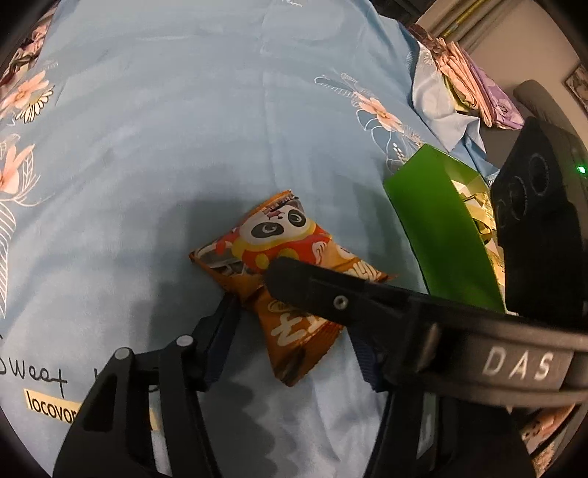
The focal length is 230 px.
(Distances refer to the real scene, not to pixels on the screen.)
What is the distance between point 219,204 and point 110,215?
7.6 centimetres

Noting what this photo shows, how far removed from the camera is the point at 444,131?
48.3 centimetres

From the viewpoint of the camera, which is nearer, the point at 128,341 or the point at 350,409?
the point at 128,341

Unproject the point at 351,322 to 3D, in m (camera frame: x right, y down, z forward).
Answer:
(0.018, 0.026, 0.068)

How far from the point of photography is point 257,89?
21.9 centimetres

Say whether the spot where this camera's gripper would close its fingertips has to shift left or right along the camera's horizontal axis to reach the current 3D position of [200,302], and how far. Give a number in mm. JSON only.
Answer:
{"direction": "left", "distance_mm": 52}

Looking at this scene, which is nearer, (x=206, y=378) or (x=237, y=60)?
(x=206, y=378)

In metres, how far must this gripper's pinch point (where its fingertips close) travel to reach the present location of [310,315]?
0.042

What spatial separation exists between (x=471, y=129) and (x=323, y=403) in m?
0.807

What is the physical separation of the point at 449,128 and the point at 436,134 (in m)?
0.053

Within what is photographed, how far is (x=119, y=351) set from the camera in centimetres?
6.1

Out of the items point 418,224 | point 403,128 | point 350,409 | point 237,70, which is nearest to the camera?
point 350,409

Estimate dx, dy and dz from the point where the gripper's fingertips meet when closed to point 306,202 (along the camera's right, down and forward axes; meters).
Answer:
(0.009, -0.065, 0.044)

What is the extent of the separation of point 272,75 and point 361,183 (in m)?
0.196

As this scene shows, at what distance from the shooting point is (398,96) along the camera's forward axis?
481mm

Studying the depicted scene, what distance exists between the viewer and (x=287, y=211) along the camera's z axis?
0.122 meters

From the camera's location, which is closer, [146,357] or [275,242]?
[146,357]

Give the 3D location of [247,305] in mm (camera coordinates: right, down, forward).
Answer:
(-24, 34, 112)

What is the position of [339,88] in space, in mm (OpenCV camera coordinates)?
(75, -259, 314)

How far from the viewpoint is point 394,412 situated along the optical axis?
46mm

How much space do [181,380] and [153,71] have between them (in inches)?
11.58

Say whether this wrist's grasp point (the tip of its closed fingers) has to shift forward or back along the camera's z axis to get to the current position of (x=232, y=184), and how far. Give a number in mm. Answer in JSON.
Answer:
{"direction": "forward", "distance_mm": 25}

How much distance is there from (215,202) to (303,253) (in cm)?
7.5

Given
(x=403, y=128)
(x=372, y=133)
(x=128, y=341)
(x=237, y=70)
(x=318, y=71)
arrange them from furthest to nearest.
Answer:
(x=403, y=128) > (x=318, y=71) > (x=372, y=133) > (x=237, y=70) > (x=128, y=341)

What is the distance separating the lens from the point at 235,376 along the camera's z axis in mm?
102

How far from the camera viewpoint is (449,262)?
167mm

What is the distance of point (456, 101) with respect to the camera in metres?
0.493
